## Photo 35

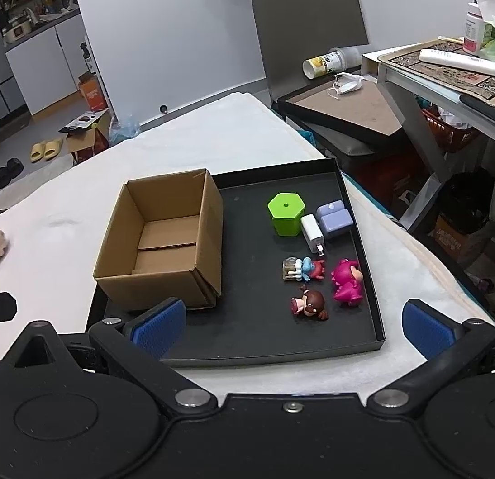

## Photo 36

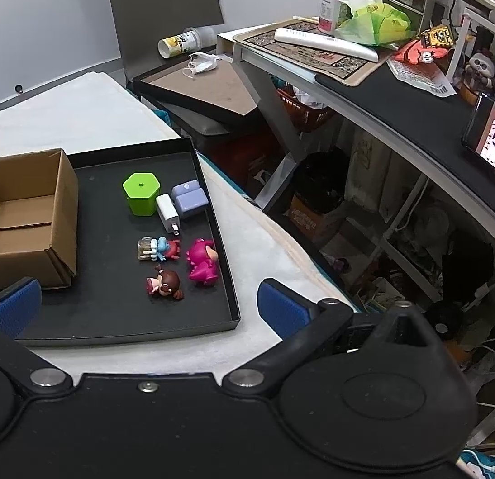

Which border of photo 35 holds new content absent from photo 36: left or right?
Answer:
Left.
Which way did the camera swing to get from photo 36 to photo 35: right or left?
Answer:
Left.
